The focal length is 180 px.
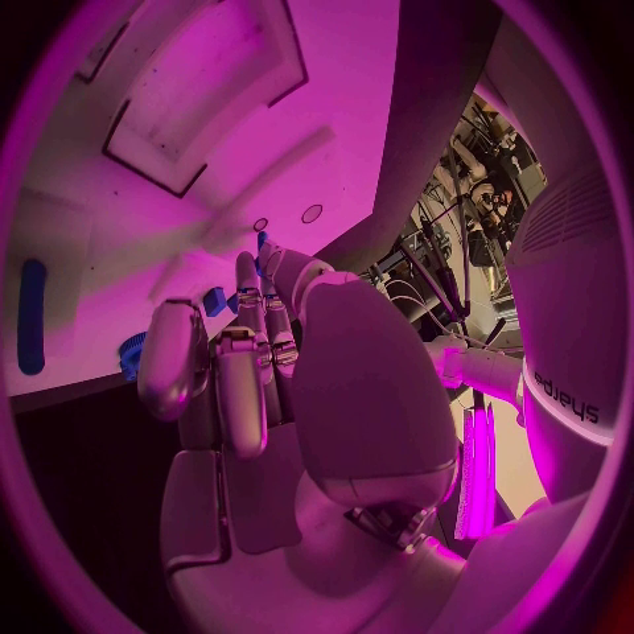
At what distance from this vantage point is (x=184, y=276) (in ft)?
0.398

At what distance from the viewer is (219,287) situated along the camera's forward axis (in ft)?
0.550

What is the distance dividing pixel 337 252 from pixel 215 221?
234 mm

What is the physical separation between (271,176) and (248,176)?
0.047ft

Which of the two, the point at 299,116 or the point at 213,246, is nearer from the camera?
the point at 299,116

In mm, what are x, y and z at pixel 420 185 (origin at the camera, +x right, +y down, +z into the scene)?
(179, -172, 235)

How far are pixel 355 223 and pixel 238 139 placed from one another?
0.675ft

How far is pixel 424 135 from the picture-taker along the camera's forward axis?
0.428ft

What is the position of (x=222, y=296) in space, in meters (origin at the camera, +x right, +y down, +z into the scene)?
(-0.091, -0.015, 0.167)

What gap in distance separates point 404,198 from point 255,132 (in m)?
0.275

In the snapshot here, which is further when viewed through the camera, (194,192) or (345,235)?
(345,235)

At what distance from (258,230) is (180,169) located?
0.085m

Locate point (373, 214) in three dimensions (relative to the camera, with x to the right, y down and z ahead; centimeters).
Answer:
(9.3, -12.4, 24.9)

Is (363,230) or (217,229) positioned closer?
(217,229)

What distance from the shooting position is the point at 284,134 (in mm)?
79

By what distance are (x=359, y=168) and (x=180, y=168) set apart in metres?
0.143

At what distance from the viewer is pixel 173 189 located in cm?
5.3

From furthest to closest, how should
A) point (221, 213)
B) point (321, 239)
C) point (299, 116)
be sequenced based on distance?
point (321, 239), point (221, 213), point (299, 116)

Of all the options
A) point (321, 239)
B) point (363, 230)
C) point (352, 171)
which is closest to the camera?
point (352, 171)

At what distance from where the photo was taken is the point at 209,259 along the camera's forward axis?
12.9 centimetres

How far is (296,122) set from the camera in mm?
76

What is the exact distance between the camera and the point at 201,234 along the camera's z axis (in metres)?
0.107

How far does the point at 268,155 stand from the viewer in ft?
0.285
